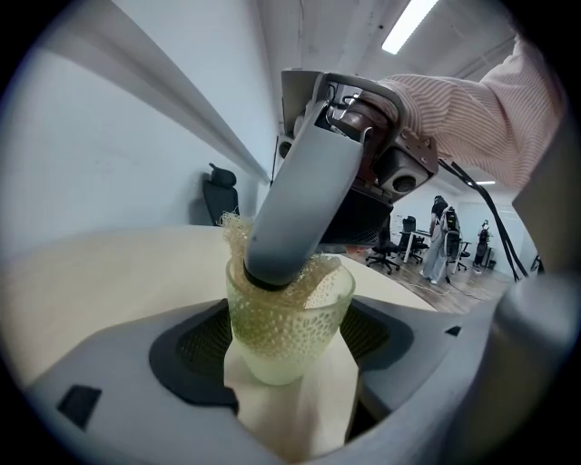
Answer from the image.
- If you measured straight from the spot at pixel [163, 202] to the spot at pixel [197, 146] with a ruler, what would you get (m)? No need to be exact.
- 0.49 metres.
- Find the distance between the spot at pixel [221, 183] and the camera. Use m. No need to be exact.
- 1.03 metres.
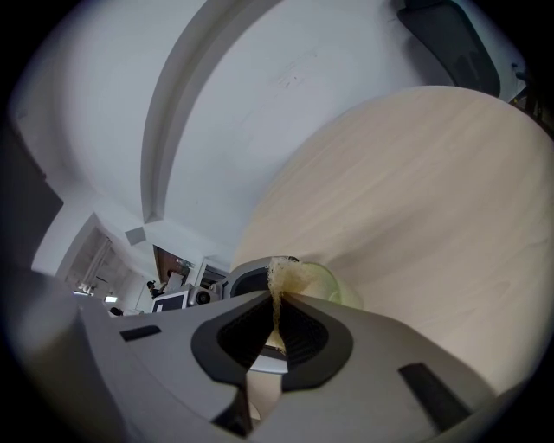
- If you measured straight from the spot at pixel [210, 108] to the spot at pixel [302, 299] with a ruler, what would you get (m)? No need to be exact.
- 0.82 metres.
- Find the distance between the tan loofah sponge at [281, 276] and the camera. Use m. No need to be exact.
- 0.10 metres.
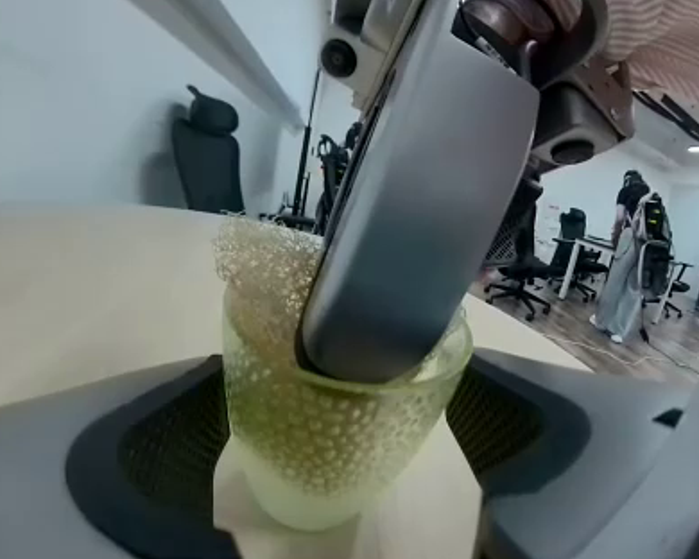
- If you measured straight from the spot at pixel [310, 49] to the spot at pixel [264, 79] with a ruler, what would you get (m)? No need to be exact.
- 1.27 metres.
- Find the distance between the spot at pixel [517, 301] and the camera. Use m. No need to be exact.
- 2.47 metres.
